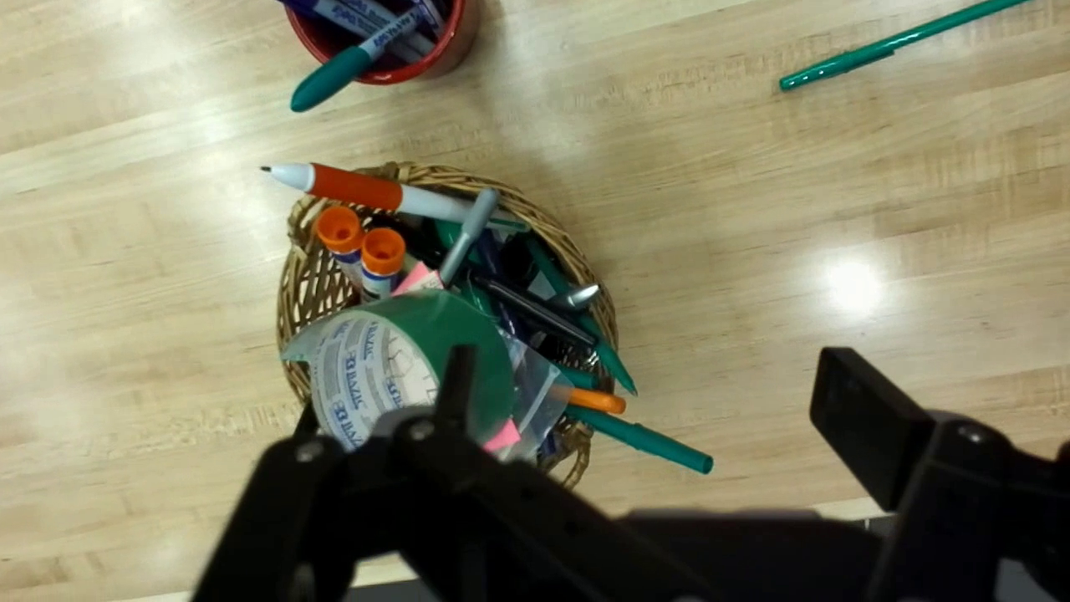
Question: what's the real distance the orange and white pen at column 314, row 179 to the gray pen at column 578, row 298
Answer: 12.4 cm

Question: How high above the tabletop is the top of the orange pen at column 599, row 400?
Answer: 13.9 cm

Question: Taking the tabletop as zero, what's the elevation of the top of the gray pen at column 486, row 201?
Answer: 13.4 cm

